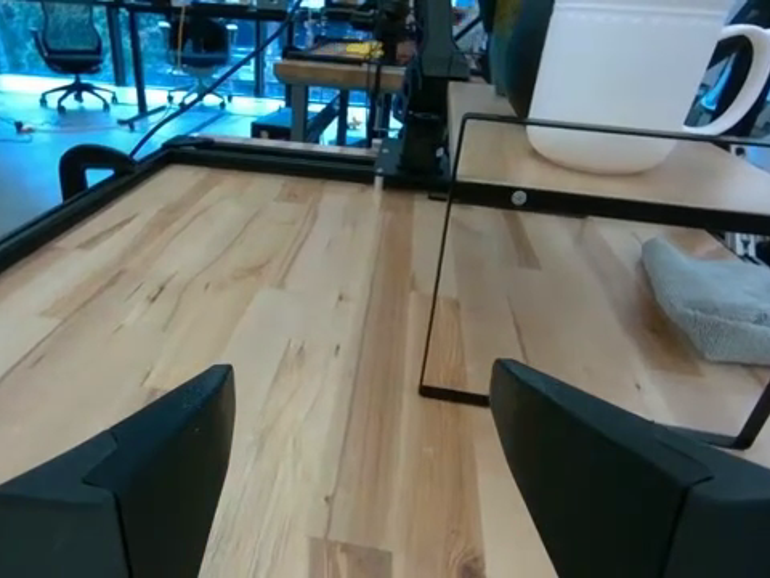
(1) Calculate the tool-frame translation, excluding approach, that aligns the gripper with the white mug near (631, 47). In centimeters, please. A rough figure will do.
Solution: right by 16 centimeters; up by 9 centimeters
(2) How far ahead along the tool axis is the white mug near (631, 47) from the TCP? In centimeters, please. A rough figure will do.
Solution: 21 centimeters
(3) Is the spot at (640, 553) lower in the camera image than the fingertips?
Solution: yes
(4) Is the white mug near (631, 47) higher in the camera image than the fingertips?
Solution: yes
